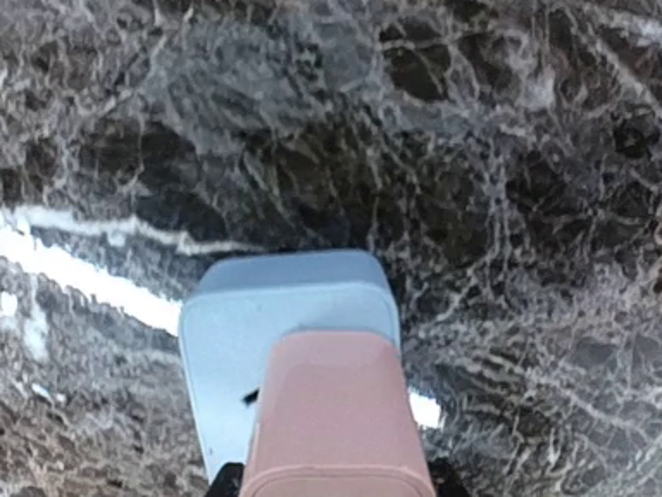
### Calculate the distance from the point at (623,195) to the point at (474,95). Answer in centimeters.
5 centimeters or so.

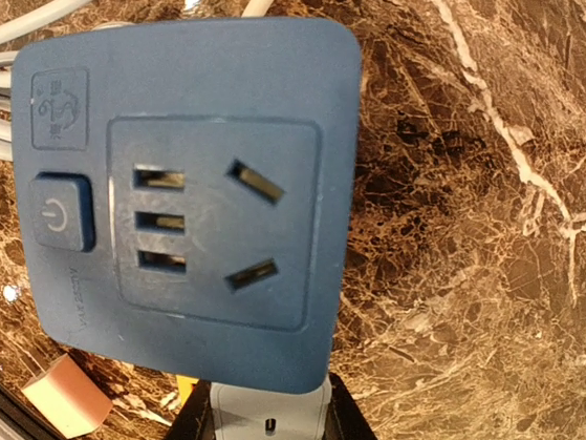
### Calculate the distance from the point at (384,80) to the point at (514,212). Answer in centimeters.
8 centimeters or so.

